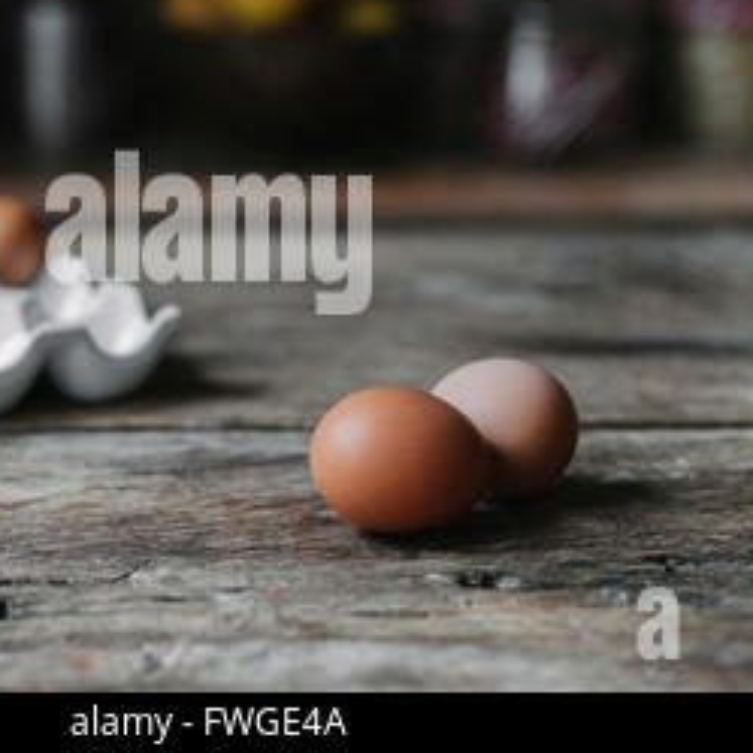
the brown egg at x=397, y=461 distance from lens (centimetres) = 74.1
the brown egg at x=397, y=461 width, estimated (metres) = 0.046
